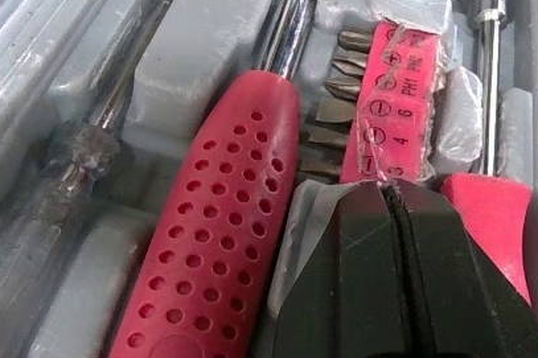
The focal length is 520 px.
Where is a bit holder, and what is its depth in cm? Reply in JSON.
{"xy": [395, 101], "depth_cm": 12.5}
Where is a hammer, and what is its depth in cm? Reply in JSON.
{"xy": [224, 201], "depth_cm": 10.2}
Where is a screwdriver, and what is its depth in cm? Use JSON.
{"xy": [86, 147], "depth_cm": 9.6}
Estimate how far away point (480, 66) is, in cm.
14.5
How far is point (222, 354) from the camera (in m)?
0.091
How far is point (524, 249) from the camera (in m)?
0.117
